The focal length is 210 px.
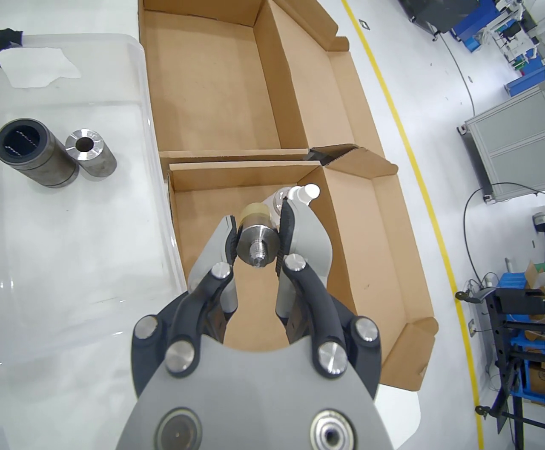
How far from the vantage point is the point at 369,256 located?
1.136ft

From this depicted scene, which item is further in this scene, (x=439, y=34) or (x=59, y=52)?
(x=439, y=34)

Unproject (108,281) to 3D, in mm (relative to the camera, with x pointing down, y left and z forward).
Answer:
(80, 196, 245)

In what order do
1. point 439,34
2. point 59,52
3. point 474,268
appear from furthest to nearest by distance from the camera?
point 439,34
point 474,268
point 59,52

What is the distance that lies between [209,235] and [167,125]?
17.7 centimetres

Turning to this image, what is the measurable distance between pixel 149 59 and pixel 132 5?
0.414 feet

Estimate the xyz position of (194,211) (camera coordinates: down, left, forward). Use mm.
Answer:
(-8, 103, 292)

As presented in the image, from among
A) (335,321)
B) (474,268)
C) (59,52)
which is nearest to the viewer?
(335,321)

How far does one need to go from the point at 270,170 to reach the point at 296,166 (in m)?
0.038

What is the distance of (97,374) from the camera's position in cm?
22.2

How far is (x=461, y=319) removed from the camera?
57.11 inches

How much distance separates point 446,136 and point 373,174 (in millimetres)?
2329

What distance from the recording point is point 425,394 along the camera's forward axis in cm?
115.1

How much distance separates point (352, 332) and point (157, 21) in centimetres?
50.7

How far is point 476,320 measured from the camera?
60.26 inches

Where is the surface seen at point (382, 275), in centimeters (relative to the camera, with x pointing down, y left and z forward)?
(10.9, -21.6, 37.1)

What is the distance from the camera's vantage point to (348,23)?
5.334 ft

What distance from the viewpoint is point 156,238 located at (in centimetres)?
27.3

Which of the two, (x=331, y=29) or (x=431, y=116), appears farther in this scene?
(x=431, y=116)

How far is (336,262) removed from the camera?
30.5 cm

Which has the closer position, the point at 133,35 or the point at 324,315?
the point at 324,315

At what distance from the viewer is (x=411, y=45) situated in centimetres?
209.9

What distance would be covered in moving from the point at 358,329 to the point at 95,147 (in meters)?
0.294
